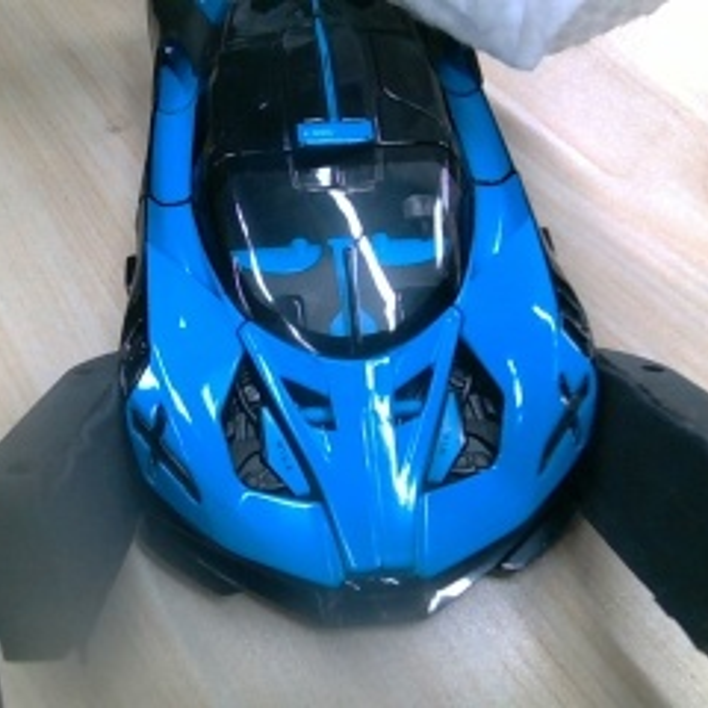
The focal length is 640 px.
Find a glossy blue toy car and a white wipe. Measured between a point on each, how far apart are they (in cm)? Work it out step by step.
Glossy blue toy car: pixel (358, 373), depth ≈ 8.9 cm
White wipe: pixel (517, 30), depth ≈ 10.6 cm
Difference across the image ≈ 6.3 cm
Depth difference = 10.6 − 8.9 = 1.7 cm
Distance = √(difference across the image² + depth difference²) = √(6.3² + 1.7²) = 6.5 cm
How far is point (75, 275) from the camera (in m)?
0.127
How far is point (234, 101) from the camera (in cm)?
10.5
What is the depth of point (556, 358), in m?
0.080
